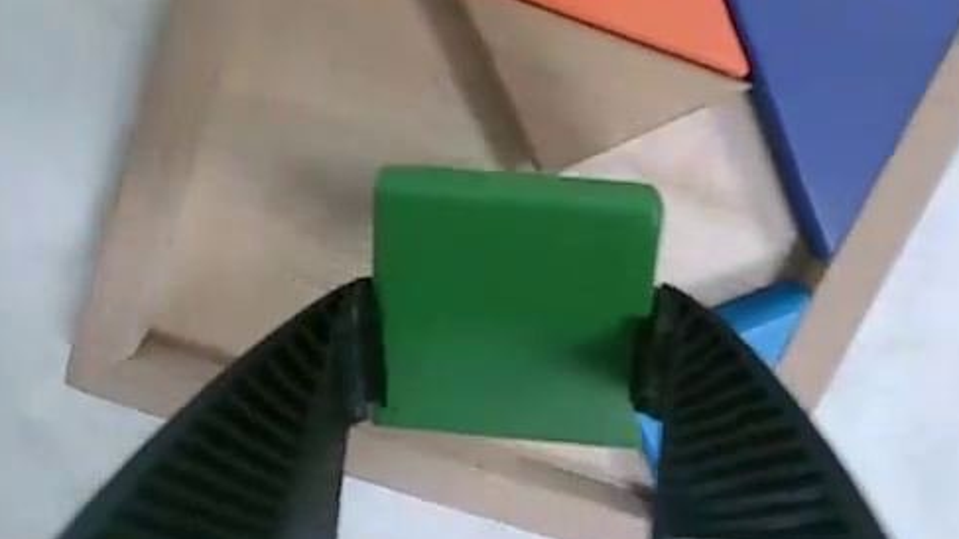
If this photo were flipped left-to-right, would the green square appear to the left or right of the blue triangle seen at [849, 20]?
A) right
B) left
A)
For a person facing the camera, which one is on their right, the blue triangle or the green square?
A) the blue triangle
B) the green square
B)
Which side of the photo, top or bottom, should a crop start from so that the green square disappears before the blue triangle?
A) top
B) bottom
B)
